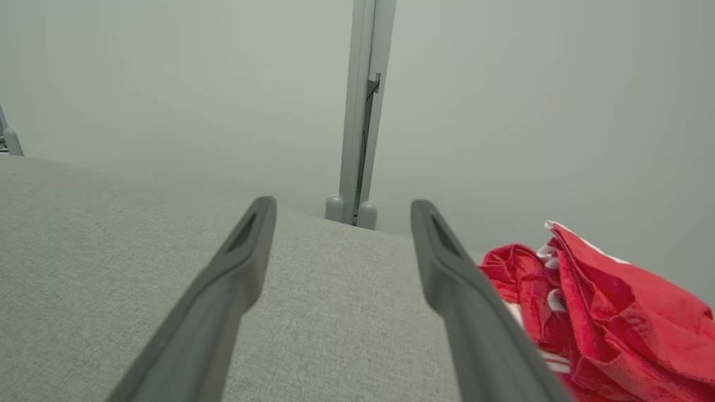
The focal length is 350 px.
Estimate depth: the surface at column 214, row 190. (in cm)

80.8 cm

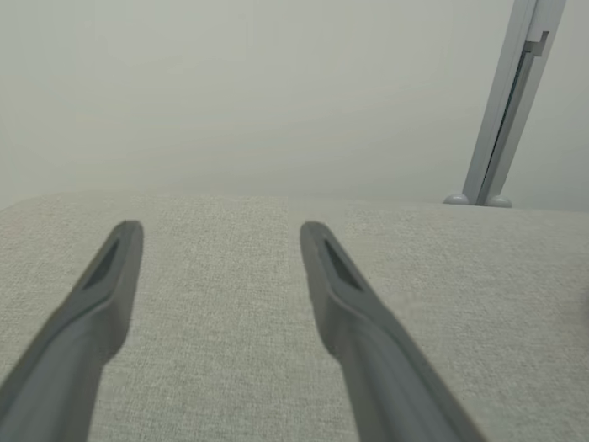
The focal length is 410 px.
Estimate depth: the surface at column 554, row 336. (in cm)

27.7 cm

